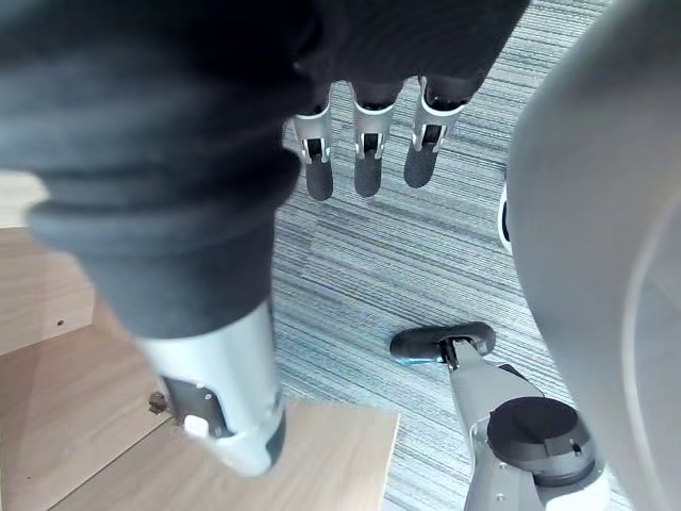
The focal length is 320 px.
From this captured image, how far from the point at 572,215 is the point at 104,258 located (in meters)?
0.140

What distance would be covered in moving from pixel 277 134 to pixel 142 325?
4.3 cm

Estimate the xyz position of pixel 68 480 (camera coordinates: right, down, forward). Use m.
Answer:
(-0.381, 0.308, 0.457)

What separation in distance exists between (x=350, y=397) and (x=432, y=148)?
63.4 cm

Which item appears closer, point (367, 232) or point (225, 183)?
point (225, 183)

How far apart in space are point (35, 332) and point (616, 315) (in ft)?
3.006

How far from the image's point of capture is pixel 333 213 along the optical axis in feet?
2.108

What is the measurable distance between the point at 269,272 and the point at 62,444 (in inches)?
25.75

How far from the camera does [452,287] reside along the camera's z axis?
1.949 ft

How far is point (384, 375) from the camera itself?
2.187 ft

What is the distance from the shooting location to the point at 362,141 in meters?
0.165

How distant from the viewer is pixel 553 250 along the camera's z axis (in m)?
0.126

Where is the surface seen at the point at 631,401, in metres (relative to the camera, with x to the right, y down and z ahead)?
(0.102, 0.045, 0.107)

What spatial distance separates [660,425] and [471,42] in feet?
0.432

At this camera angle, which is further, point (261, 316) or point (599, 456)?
point (599, 456)

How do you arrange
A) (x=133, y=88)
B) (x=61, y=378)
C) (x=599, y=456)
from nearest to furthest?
(x=133, y=88)
(x=599, y=456)
(x=61, y=378)

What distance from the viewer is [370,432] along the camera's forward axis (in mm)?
699

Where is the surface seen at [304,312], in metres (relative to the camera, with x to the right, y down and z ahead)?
(-0.059, 0.097, 0.701)

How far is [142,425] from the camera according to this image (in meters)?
0.583

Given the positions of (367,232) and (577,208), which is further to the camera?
(367,232)

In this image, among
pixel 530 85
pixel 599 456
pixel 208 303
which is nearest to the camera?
pixel 208 303

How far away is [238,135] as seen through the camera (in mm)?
46

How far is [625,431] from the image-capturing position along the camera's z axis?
113 mm
